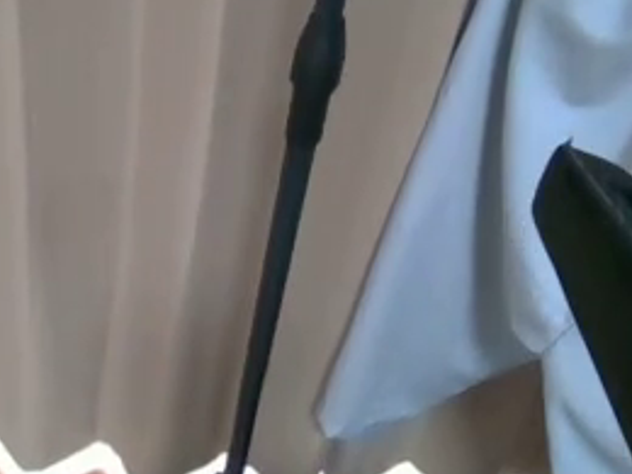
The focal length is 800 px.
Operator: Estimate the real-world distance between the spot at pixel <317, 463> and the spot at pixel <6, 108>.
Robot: Measured point to point, the spot at pixel <317, 463> and the spot at pixel <6, 108> are 25.9 inches apart.
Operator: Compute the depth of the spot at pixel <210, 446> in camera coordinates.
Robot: The distance between the camera and the spot at pixel <210, 446> comes out to 43.6 inches.
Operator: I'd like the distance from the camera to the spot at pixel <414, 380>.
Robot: The distance between the lens and the spot at pixel <414, 380> is 36.5 inches.
